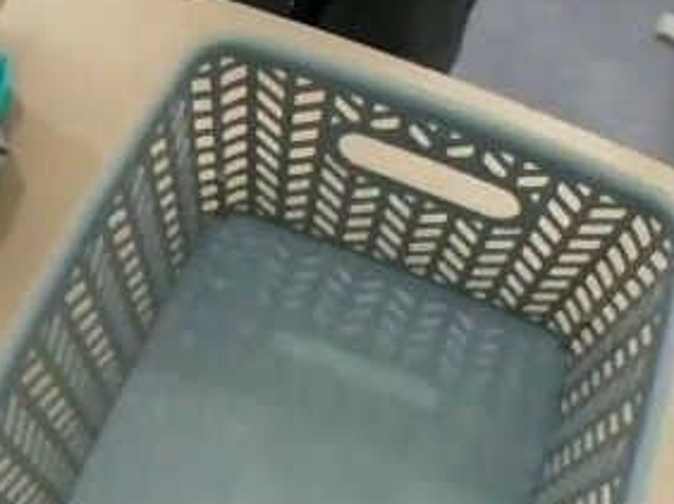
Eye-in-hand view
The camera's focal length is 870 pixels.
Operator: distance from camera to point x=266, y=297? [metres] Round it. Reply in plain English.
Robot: From the lens, point x=266, y=297 is about 0.43 m away.
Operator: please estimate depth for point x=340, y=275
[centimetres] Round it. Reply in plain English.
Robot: Seen from the camera, point x=340, y=275 lies at a depth of 44 cm.
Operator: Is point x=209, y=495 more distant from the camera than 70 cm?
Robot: no
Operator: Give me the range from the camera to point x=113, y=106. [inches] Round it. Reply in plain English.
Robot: Point x=113, y=106 is at a depth of 19 in.
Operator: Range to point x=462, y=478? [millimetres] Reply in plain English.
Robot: From the viewpoint of this photo, point x=462, y=478 is 393 mm away.
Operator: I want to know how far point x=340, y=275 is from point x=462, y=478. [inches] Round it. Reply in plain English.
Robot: Taking depth into account, point x=340, y=275 and point x=462, y=478 are 5 in apart.
